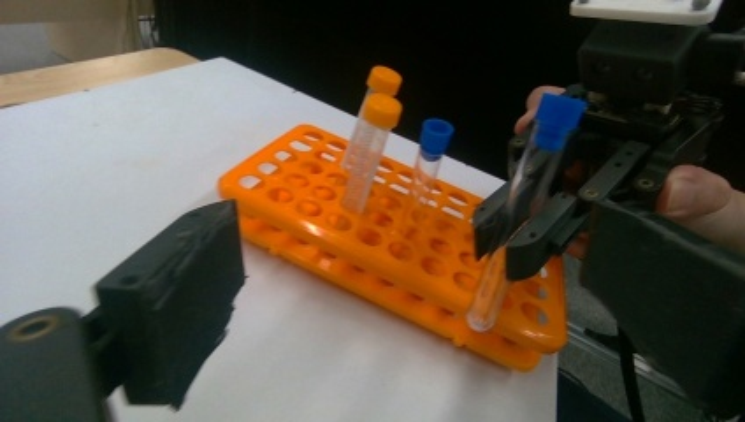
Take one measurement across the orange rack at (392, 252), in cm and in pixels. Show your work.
Physical span: about 24.0 cm
Edges: (245, 160), (564, 319)
Span in the image = sqrt((564 - 245)^2 + (319 - 160)^2) = 356 px
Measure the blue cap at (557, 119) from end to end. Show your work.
Physical span: about 2.1 cm
Edges: (547, 151), (565, 97)
Span in the image = sqrt((565 - 547)^2 + (151 - 97)^2) = 57 px
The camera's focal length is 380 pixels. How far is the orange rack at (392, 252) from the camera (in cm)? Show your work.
Depth = focal length * physical span / span in the image = 380 * 24.0 / 356 = 25.6 cm
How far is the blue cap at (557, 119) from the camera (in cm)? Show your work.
Depth = focal length * physical span / span in the image = 380 * 2.1 / 57 = 14.0 cm
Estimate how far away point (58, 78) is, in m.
0.428
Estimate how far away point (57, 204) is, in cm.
26.5
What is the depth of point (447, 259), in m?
0.252
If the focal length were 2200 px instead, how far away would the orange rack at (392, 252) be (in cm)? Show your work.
Depth = focal length * physical span / span in the image = 2200 * 24.0 / 356 = 148.3 cm
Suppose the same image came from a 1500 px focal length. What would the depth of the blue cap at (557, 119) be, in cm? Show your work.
Depth = focal length * physical span / span in the image = 1500 * 2.1 / 57 = 55.3 cm
